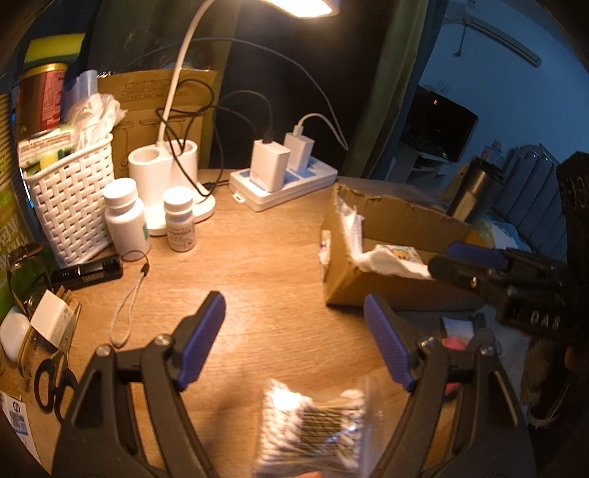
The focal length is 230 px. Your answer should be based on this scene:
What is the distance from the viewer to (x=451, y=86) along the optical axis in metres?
1.213

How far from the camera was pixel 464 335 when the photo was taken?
206 millimetres

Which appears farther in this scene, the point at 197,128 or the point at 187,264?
the point at 197,128

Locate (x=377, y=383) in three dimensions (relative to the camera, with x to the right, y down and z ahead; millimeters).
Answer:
(75, 129, 159)

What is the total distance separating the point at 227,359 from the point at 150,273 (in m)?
0.113

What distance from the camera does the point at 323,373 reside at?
6.35 inches

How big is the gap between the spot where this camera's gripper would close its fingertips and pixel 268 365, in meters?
0.074

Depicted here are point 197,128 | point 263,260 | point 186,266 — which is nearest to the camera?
point 186,266

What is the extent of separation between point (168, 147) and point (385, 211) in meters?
0.287

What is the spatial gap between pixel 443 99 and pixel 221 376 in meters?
2.017

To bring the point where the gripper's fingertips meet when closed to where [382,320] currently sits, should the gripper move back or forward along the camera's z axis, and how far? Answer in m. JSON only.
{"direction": "back", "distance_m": 0.042}

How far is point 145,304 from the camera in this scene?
164 millimetres

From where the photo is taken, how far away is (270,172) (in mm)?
273

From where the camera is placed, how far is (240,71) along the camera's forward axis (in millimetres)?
373

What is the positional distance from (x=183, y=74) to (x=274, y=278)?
256 mm

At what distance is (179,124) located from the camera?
0.806 feet

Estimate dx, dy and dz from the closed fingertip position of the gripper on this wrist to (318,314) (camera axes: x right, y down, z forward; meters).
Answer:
(0.025, 0.038, 0.074)

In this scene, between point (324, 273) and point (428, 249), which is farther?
point (428, 249)

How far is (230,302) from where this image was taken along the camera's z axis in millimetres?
193

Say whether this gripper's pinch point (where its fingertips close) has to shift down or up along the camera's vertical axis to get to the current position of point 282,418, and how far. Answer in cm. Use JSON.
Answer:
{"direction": "down", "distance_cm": 7.7}

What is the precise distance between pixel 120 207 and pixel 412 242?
1.184 ft

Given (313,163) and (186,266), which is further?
(313,163)

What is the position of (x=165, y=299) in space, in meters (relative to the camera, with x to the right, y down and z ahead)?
(-0.113, 0.055, 0.174)

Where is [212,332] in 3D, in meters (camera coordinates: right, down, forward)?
(-0.037, 0.043, 0.093)

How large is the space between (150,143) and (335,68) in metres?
0.699

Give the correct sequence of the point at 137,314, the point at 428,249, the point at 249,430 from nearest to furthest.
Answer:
the point at 249,430 < the point at 137,314 < the point at 428,249

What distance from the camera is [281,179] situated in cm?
29.1
